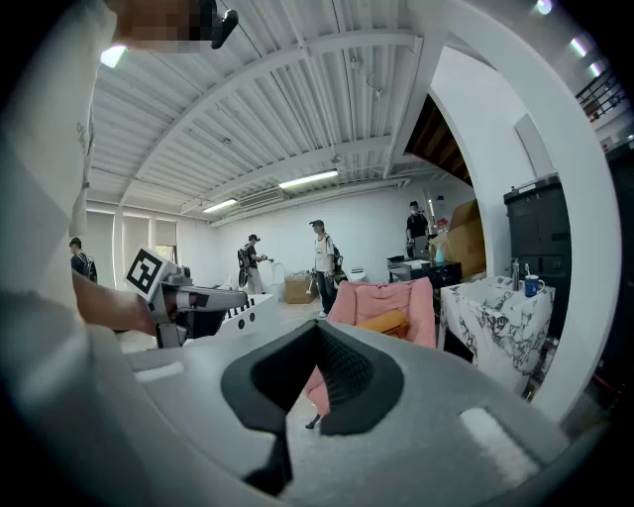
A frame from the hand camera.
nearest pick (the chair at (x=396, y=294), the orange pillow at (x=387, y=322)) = orange pillow
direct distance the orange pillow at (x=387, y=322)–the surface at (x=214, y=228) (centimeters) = 576
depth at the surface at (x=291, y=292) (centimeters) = 336
